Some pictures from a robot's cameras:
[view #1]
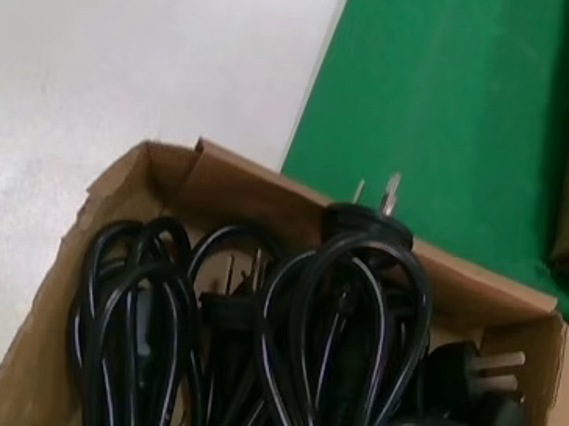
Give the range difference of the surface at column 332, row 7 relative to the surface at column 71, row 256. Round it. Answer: 0.13 m
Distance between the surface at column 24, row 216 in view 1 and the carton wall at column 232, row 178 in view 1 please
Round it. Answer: 0.10 m
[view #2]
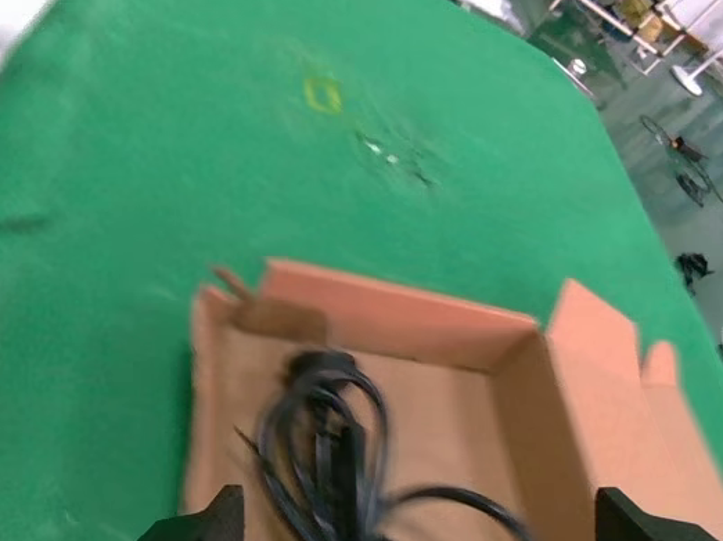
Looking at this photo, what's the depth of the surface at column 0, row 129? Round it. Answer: 0.26 m
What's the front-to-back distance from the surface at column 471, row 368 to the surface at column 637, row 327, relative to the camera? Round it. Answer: 0.14 m
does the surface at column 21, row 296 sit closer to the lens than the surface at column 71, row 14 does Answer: yes
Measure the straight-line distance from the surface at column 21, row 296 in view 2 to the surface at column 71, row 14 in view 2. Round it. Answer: 0.18 m
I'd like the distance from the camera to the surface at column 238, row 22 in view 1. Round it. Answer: 0.34 m
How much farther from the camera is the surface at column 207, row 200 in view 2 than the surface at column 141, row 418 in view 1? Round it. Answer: 0.11 m
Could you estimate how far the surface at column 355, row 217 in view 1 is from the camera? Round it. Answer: 0.22 m
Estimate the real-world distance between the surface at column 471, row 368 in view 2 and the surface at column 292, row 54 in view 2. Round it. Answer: 0.30 m
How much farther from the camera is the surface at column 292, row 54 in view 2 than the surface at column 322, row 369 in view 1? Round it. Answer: 0.24 m
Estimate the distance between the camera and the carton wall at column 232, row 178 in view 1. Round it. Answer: 0.25 m
